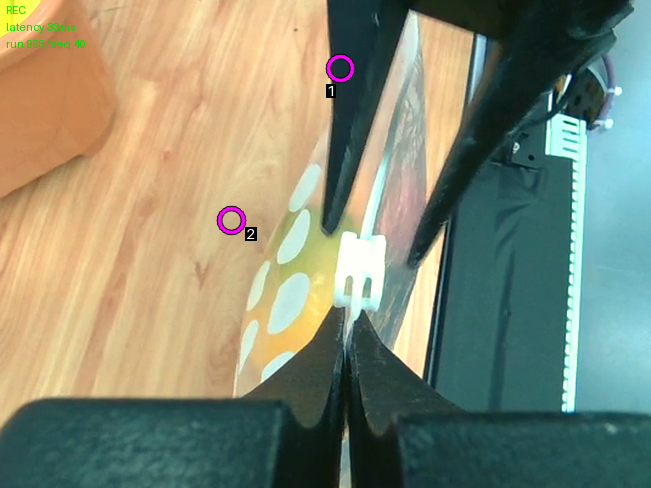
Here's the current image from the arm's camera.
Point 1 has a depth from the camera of 11.3 centimeters.
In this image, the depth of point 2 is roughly 41.7 centimeters.
